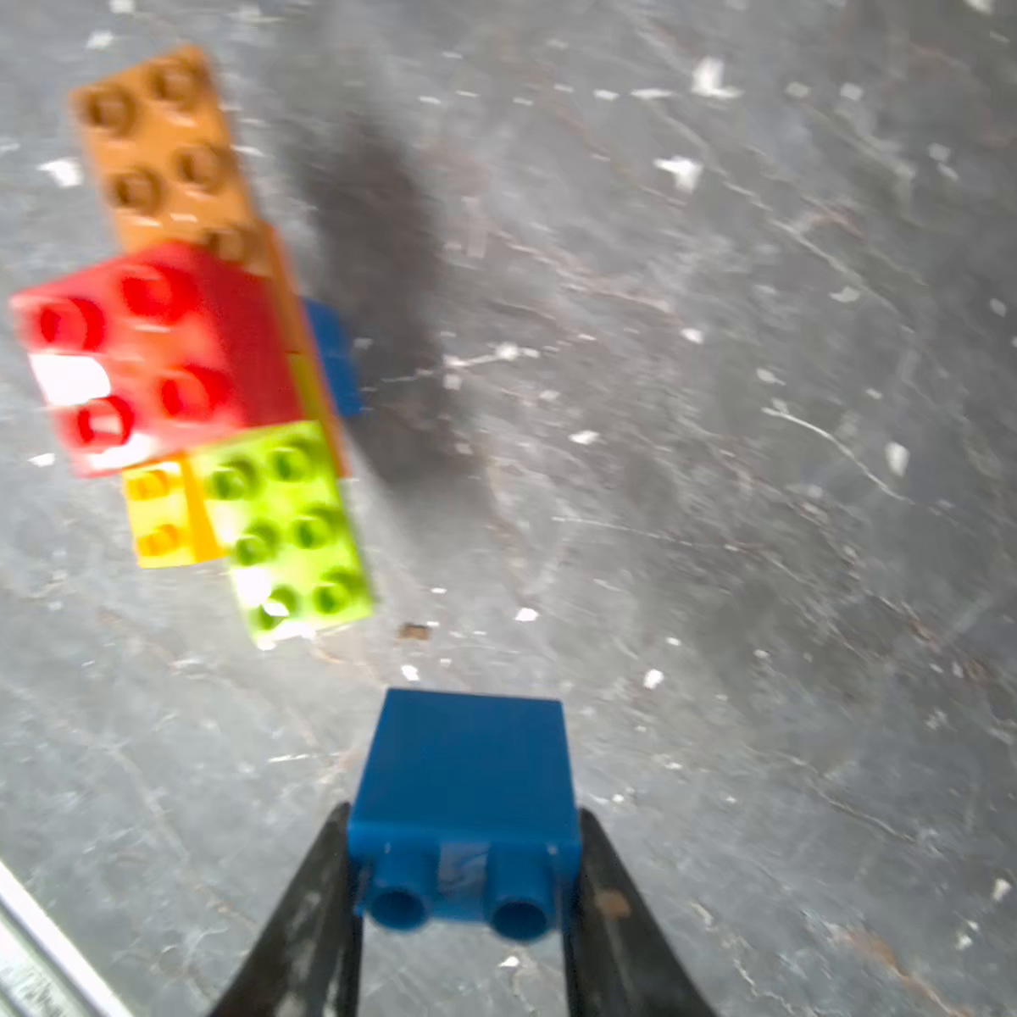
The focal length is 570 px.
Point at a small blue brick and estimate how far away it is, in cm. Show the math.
Pixel: (464, 824)
Endpoints: (353, 806), (578, 824)
Span in pixels = sqrt((578 - 353)^2 + (824 - 806)^2) = 226 px
Actual span ≈ 3.2 cm
Depth = focal length * actual span / span in pixels = 570 * 3.2 / 226 = 8.1 cm
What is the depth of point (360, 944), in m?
0.075
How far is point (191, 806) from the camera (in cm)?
22.6
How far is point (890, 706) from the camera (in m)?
0.202
